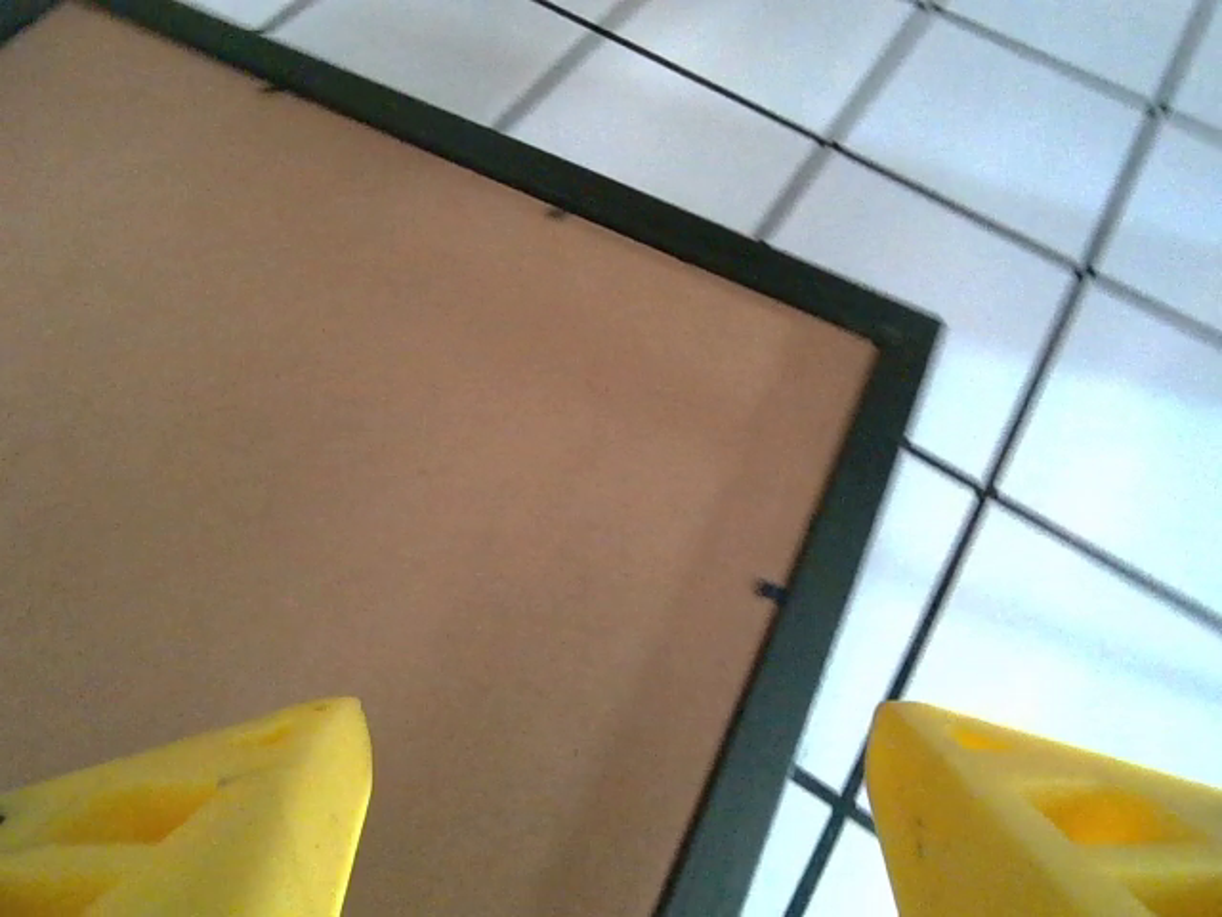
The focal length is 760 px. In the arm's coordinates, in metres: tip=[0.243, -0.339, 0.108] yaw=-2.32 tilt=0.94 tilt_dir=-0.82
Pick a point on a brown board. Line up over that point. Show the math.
Brown board: at (405, 440)
Spot straight below the gripper: (578, 790)
Offset right in the image ≈ -0.051 m
Offset up in the image ≈ 0.090 m
Image right, in the arm's axes = (cos(yaw), sin(yaw)) = (cos(-2.32), sin(-2.32)) = (-0.681, -0.732)
Image up, in the arm's axes = (-sin(yaw), cos(yaw)) = (0.732, -0.681)
Move = offset right * image right + offset up * image up = -0.051 * (-0.681, -0.732) + 0.090 * (0.732, -0.681) = (0.101, -0.024) m
Goal = tip + move = (0.243, -0.339) + (0.101, -0.024) = (0.344, -0.363) m
Length of the move = sqrt(0.101^2 + (-0.024)^2) = 0.104 m
Already lined up (within 0.02 m)? 0.104 >= 0.02, so no
